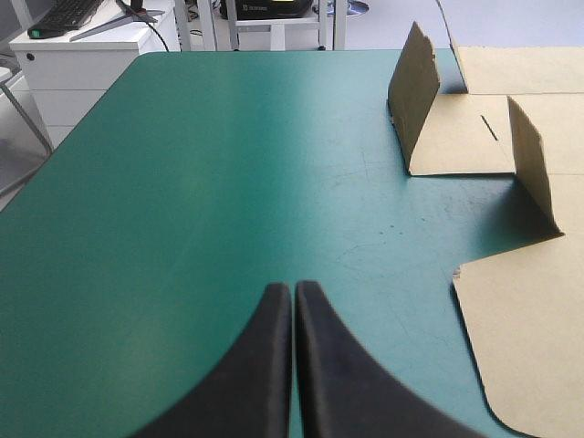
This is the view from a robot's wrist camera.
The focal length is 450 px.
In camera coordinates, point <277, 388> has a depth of 7.1 cm.
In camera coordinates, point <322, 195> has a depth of 43.4 cm.
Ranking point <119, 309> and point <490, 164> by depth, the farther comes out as point <490, 164>.
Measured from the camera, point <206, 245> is 38.5 cm away.
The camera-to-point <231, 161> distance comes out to 48.6 cm.
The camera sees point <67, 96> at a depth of 147.8 cm.
